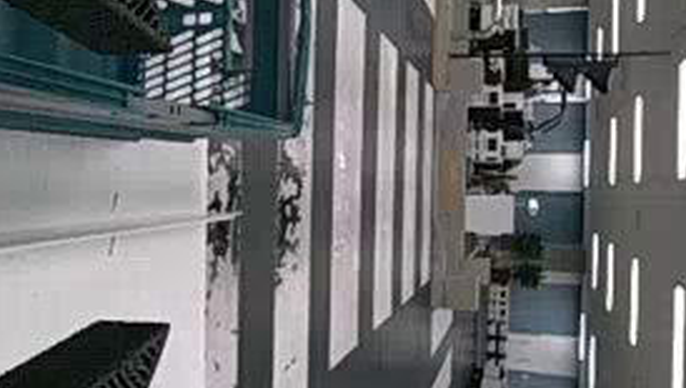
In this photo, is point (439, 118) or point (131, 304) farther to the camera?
point (439, 118)

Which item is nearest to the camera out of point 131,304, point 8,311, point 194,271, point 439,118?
point 8,311

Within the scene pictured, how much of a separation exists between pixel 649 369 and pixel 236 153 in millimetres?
6811

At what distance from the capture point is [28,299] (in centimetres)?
38.3

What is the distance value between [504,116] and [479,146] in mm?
916

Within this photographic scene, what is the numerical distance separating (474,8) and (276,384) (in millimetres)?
7877

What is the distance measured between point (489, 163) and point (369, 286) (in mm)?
6378

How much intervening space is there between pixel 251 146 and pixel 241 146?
0.077 metres

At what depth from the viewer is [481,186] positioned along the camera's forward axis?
915.2cm

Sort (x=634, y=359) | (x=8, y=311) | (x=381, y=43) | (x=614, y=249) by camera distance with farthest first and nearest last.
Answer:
(x=614, y=249) → (x=634, y=359) → (x=381, y=43) → (x=8, y=311)

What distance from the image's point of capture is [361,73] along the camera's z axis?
361.9cm

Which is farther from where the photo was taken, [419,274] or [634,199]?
[634,199]

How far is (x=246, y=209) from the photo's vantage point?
86.76 inches

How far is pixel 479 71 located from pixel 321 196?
424.7 cm

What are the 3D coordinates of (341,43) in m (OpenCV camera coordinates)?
(-0.004, -0.901, 3.241)

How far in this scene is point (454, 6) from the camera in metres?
7.167

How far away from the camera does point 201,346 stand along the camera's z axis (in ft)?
1.908

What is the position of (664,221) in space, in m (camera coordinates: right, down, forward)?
(3.815, 0.326, 6.280)

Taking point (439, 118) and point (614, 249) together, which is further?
point (614, 249)

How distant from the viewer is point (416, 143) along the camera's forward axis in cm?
544.5

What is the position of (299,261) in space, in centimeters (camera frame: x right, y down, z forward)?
(-21.4, 33.5, 270.9)

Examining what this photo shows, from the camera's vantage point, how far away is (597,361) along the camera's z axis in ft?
35.698

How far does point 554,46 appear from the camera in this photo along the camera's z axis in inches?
538.50
